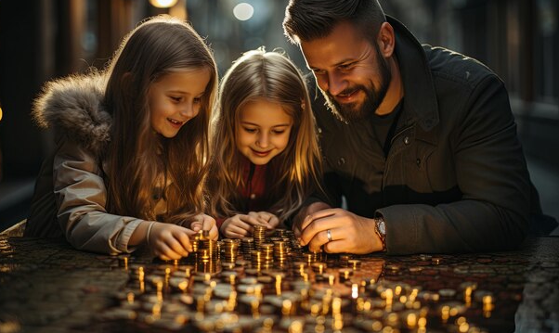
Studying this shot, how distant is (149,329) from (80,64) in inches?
465

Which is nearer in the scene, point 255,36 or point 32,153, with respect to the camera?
point 32,153

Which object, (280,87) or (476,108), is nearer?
(476,108)

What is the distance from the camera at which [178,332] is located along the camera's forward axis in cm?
169

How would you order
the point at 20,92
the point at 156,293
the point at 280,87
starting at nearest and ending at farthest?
the point at 156,293, the point at 280,87, the point at 20,92

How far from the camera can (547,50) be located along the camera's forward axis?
14273 millimetres

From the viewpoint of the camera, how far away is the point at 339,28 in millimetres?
3326

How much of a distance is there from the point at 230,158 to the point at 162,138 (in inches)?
16.9

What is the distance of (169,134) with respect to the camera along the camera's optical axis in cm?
345

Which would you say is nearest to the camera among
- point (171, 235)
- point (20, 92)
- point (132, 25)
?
point (171, 235)

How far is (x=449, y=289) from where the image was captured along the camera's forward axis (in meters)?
2.10

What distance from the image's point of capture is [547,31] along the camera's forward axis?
46.1ft

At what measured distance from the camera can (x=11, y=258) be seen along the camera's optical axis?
2499 millimetres

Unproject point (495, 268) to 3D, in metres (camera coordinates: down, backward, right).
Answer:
(0.31, -2.42, 0.66)

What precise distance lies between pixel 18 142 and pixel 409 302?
907 centimetres

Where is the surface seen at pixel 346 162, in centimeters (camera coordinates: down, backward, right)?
(-2, -380, 32)

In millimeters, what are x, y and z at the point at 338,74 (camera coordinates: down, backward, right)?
(-391, -3344, 251)

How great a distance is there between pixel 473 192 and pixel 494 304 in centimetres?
113

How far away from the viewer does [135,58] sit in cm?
352

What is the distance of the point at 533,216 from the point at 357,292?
2.12 m

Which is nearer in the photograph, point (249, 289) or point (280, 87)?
point (249, 289)

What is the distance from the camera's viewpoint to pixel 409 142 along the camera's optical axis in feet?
11.3

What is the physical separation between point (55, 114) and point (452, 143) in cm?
166
